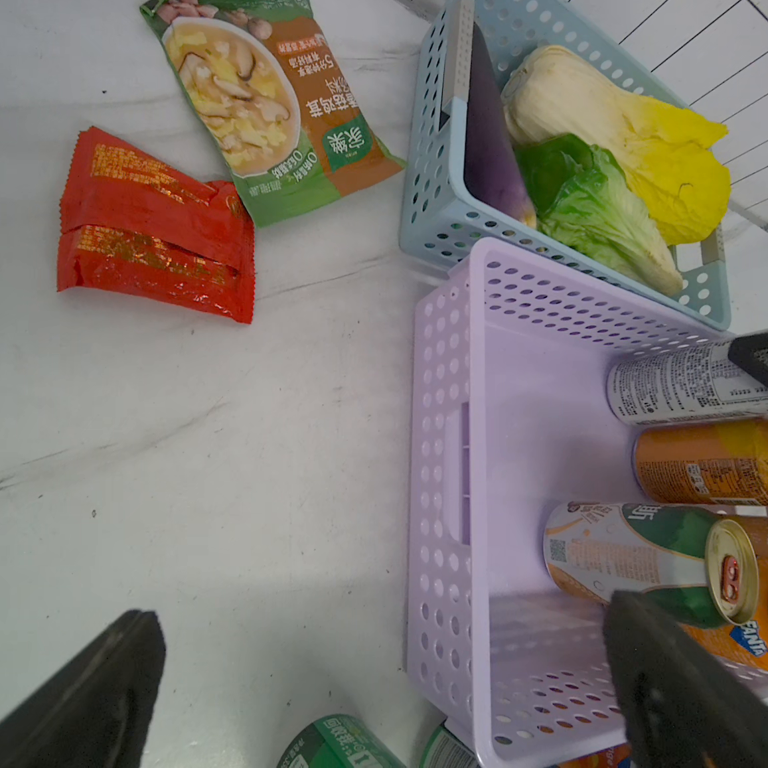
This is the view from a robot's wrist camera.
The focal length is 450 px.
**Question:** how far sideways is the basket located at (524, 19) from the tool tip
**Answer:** 0.137 m to the right

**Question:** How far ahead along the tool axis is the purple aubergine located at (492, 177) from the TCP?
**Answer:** 0.276 m

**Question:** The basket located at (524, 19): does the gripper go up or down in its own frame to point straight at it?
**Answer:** up

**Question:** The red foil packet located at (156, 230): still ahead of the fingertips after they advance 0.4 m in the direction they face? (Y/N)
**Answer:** N

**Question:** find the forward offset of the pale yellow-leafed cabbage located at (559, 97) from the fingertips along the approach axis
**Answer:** 0.331 m

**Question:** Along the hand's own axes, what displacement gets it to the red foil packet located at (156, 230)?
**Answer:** 0.102 m to the left, 0.044 m up and 0.178 m forward

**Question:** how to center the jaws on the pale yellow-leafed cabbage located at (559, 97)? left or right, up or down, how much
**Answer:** 0.159 m to the right and 0.108 m up

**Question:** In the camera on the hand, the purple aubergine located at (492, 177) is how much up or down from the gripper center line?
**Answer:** 0.059 m up

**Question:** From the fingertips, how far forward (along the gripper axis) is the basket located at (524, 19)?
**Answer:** 0.372 m

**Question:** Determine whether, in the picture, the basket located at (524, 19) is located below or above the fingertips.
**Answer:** above

